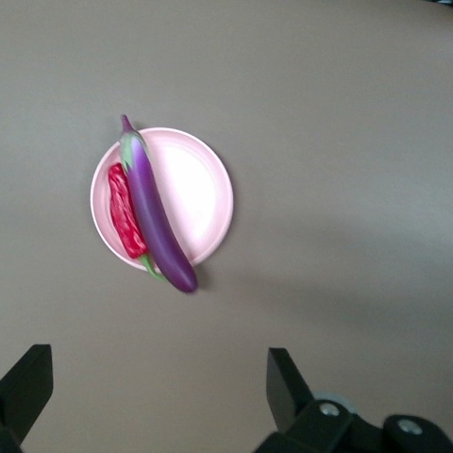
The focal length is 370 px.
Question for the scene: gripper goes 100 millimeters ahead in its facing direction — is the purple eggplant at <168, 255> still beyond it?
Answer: yes
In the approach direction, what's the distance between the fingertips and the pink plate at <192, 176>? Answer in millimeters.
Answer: Approximately 359 millimeters.
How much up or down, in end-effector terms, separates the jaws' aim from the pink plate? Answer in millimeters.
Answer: Should be 106 millimeters up.
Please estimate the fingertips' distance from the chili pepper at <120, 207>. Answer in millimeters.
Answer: I estimate 362 millimeters.
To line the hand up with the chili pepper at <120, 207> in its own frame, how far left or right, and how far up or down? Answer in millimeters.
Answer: Move the gripper 77 millimeters left and 64 millimeters up.
